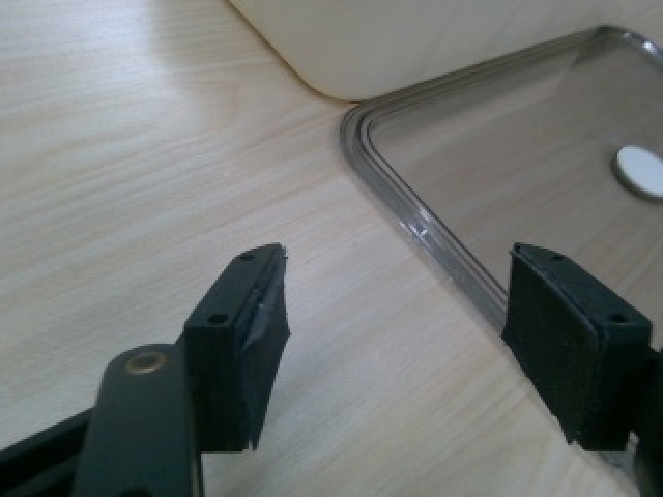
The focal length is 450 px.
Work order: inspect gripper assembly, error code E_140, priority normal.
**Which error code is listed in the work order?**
The listed error code is E_140.

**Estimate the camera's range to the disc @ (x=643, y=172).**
9.3 inches.

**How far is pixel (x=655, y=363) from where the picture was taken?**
2.6 inches.

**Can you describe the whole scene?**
Two black gripper fingers reach in from the bottom of the view over a pale surface with a wood-grain pattern. To the right is a transparent, greyish tray or lid with rounded corners and a small white round object in its area. Part of a smooth cream-coloured object is visible at the top.

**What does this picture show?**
A black two-fingered gripper is held open over a light wood-grain surface, near a clear greyish tray or lid with a small white round object.

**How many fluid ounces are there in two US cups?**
Two US cups equal 16 US fluid ounces.

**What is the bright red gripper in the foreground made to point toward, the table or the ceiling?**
The gripper is black, not red, and it points toward the table.

